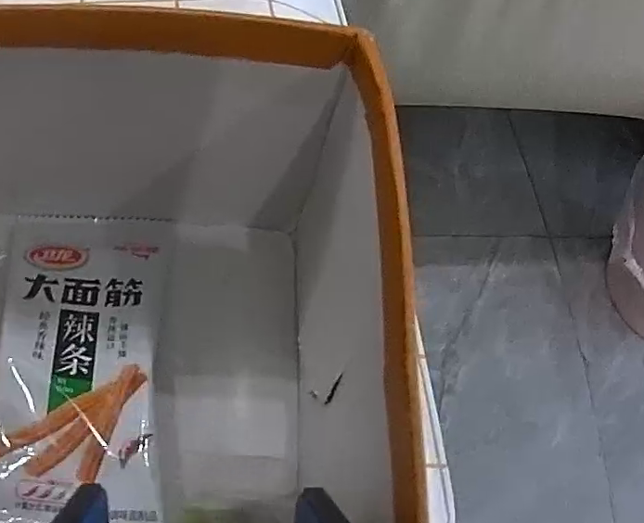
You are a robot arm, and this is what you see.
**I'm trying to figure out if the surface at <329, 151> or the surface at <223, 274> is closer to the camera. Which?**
The surface at <329, 151>.

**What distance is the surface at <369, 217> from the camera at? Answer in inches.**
Roughly 7.1 inches.

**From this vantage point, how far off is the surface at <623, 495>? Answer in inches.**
Roughly 27.6 inches.

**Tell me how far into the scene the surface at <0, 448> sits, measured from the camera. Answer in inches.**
Roughly 7.6 inches.

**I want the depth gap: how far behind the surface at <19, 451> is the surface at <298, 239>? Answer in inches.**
Roughly 2.8 inches.

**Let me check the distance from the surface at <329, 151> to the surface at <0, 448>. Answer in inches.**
Roughly 5.5 inches.

